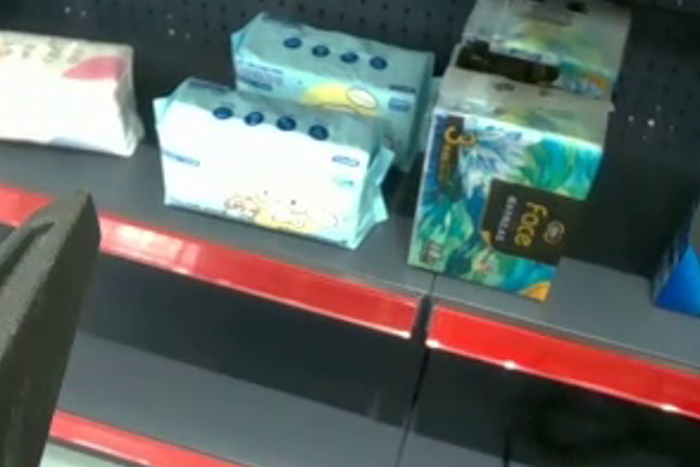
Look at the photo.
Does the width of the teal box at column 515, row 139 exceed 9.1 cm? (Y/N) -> Y.
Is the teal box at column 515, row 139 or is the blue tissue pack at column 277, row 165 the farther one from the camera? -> blue tissue pack
